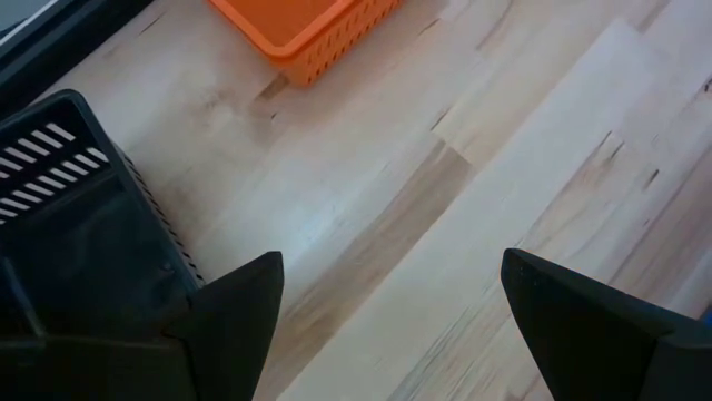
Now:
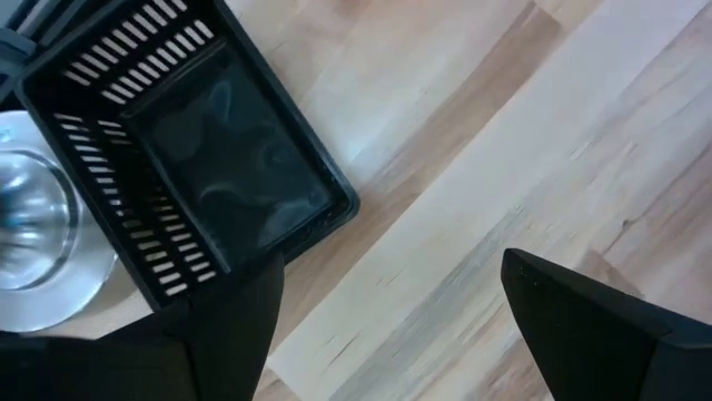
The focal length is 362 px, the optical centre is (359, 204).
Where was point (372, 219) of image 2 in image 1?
[280, 365]
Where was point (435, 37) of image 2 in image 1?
[350, 169]
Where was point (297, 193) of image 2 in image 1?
hidden
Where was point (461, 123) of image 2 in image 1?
[376, 257]
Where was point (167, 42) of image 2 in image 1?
[51, 170]
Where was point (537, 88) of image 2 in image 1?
[451, 223]
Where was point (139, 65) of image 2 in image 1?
[14, 193]
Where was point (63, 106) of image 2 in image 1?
out of view
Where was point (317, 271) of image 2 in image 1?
out of view
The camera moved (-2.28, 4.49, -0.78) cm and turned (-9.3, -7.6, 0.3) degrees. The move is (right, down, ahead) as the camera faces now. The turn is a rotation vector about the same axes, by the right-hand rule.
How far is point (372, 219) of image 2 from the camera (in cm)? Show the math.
Match in image 1: (280, 365)
Lens distortion: small
Without the rotation = (280, 365) rotated by (9.3, 7.6, -0.3) degrees = (333, 297)
Parallax in y = 297 - 219 = 78 px
Pixels from centre = 297 - 204 = 93 px
Depth = (focal length * move down - pixels from centre * move ahead) / parallax = (362 * 4.49 - 93 * (-0.78)) / 78 = (1625.38 - (-72.54)) / 78 = 1697.92 / 78 = 21.8 cm
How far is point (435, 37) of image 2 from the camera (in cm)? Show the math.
Match in image 1: (350, 169)
Lens distortion: small
Without the rotation = (350, 169) rotated by (9.3, 7.6, -0.3) degrees = (398, 108)
Parallax in y = 108 - 37 = 71 px
Pixels from centre = 108 - 204 = -96 px
Depth = (focal length * move down - pixels from centre * move ahead) / parallax = (362 * 4.49 - (-96) * (-0.78)) / 71 = (1625.38 - 74.88) / 71 = 1550.5 / 71 = 21.8 cm
